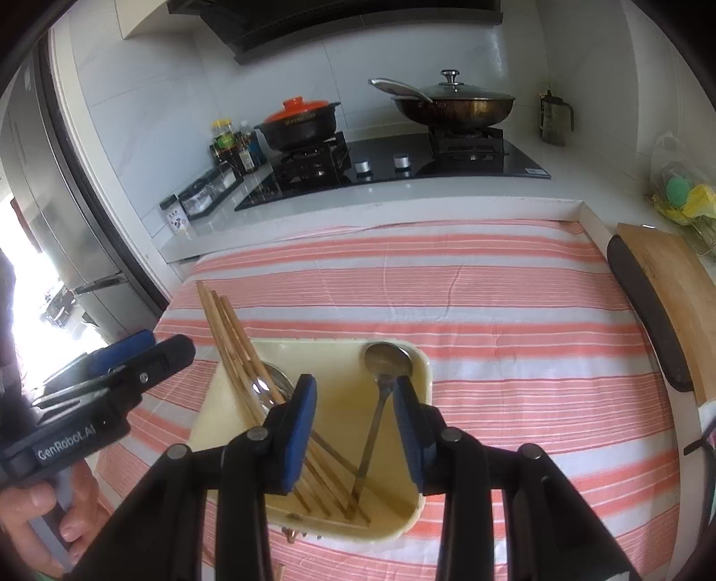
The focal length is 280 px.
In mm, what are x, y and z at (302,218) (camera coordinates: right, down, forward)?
(-101, -180, 518)

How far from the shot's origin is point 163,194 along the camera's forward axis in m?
0.631

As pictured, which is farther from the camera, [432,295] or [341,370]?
[432,295]

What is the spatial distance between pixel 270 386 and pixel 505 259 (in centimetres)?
38.0

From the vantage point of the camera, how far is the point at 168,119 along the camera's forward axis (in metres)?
0.580

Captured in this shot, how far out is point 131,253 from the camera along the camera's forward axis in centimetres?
56.8

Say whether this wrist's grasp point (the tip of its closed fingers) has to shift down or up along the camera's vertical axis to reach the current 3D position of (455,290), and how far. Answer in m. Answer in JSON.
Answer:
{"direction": "up", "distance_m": 0.062}

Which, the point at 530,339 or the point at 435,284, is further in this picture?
the point at 435,284

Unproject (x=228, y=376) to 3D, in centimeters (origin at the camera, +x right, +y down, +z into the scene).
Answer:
(-10.1, 5.5, 20.3)

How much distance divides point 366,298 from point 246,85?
1.000m

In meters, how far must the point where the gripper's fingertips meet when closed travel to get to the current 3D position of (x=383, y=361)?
0.064

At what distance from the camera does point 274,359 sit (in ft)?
0.697

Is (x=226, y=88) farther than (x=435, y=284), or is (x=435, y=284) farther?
(x=226, y=88)

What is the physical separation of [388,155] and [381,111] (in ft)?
1.083

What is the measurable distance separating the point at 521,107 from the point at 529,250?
0.741 metres

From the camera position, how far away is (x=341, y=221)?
0.511 metres

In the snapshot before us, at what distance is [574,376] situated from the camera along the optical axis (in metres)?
0.232

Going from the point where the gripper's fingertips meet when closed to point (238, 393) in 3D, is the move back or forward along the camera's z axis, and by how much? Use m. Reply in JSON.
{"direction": "forward", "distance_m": 0.072}

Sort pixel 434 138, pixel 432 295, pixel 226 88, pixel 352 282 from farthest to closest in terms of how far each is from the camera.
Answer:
pixel 226 88, pixel 434 138, pixel 352 282, pixel 432 295

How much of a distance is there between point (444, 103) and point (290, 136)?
0.400 metres

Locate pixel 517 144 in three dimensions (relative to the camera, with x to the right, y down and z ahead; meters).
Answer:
(0.498, -0.502, 0.617)

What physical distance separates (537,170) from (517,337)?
44.4 centimetres

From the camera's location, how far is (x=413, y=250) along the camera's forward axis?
444 mm

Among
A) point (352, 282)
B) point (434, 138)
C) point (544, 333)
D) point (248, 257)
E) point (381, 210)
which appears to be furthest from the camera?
point (434, 138)

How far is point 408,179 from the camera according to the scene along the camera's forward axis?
523 millimetres

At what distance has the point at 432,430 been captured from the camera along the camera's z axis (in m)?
0.079

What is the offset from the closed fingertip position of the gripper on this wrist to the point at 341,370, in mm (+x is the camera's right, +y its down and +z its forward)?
(-10, 10, 76)
